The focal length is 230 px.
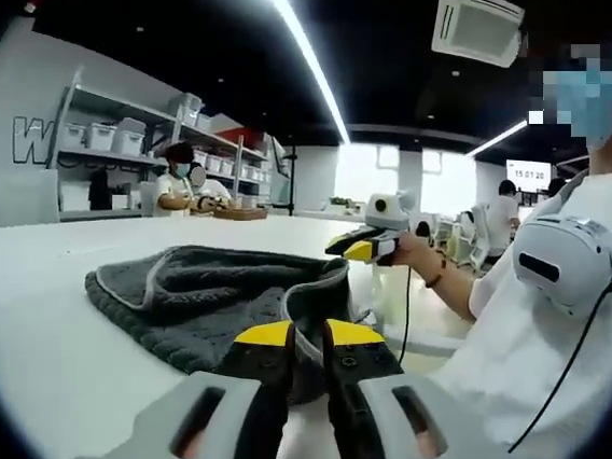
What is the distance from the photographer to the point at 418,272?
1.345 feet

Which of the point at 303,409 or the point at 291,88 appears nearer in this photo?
the point at 303,409

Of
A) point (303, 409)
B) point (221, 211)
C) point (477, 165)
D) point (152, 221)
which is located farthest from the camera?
point (477, 165)

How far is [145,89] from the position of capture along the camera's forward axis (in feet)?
6.902

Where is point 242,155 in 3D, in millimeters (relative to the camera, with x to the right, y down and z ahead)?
(-1249, -1451, 4220)

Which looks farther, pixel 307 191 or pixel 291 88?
pixel 307 191

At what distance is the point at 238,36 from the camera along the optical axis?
1.825 meters

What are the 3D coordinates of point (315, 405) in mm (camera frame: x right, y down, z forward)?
(6, 122, 123)

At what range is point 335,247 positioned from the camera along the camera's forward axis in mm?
377

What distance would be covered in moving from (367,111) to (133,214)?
427.9 centimetres

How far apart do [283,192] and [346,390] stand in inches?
92.50

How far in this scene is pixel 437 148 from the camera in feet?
16.745

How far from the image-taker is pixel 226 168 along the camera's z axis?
3.480 m

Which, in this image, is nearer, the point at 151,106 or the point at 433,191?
the point at 151,106

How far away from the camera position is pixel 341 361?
2.99 inches

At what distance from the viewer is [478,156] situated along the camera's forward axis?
4813 millimetres

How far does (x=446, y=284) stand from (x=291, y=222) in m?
1.158

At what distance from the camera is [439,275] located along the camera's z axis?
0.390m

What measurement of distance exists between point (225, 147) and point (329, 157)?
3159 millimetres

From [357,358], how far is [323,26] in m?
2.729

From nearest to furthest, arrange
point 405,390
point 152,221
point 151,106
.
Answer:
point 405,390 → point 152,221 → point 151,106

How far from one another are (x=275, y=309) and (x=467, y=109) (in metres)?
4.220

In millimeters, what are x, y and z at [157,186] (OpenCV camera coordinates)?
(-1156, -321, 1483)
